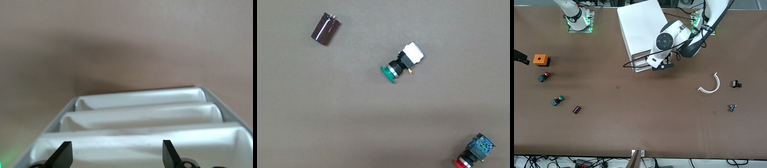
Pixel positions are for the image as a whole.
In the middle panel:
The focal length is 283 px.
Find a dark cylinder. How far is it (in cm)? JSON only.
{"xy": [325, 28], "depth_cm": 50.0}
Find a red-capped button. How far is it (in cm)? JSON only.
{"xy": [472, 153], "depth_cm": 53.5}
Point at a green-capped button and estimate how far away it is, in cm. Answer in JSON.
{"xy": [401, 63], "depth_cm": 50.9}
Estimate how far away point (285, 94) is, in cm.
54.8
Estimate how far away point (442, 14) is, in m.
0.514
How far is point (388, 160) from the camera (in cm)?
56.7
